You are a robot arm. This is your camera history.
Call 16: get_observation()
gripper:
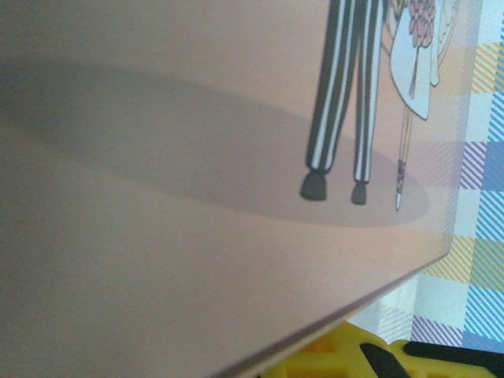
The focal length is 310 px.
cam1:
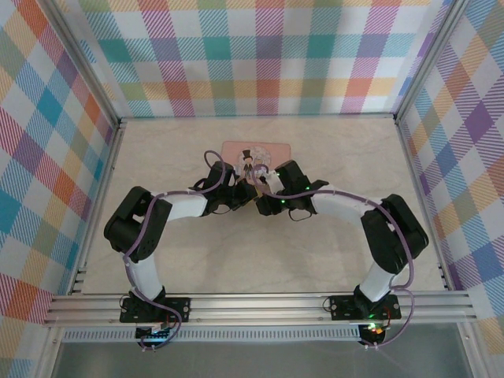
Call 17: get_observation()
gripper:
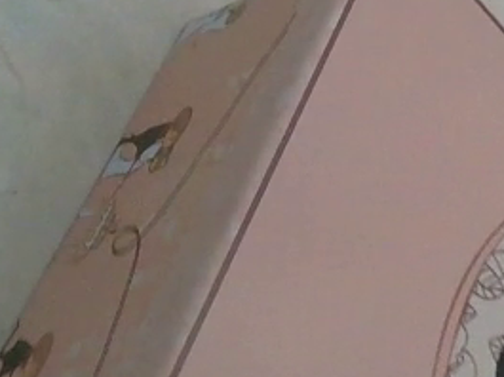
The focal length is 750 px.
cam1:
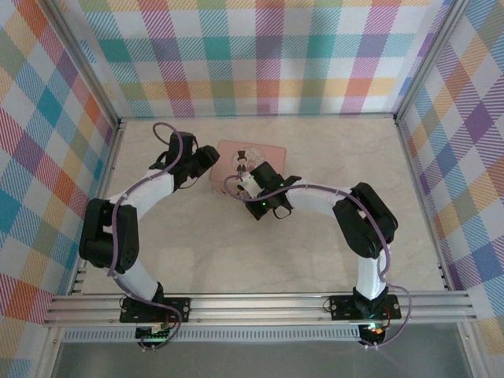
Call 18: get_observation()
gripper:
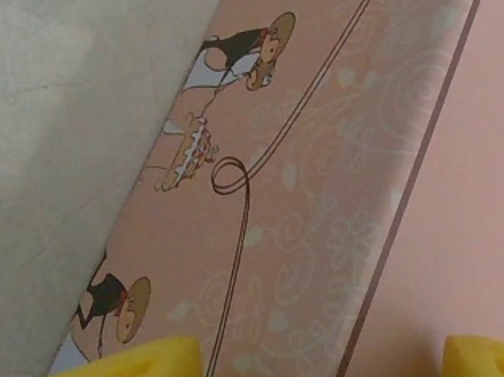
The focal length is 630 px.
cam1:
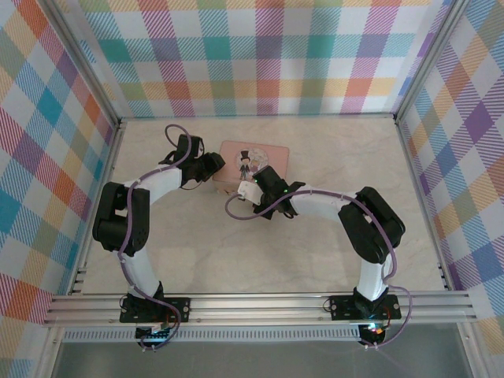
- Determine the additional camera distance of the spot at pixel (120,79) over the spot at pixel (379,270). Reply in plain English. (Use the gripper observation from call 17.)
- 66 mm more distance.
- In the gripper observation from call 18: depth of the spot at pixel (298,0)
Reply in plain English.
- It's about 130 mm away.
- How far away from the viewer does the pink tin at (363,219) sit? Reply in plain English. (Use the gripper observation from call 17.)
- It's roughly 152 mm from the lens.
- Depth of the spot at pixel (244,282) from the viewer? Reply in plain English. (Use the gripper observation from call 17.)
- The camera is 135 mm from the spot at pixel (244,282).
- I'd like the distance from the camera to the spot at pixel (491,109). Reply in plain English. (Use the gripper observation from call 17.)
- About 179 mm from the camera.
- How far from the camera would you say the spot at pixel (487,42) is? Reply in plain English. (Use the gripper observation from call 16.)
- 549 mm.
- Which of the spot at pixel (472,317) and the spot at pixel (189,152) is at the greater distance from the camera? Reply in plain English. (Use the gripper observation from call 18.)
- The spot at pixel (189,152) is farther.
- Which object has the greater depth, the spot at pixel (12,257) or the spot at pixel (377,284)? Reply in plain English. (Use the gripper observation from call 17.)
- I think the spot at pixel (12,257).
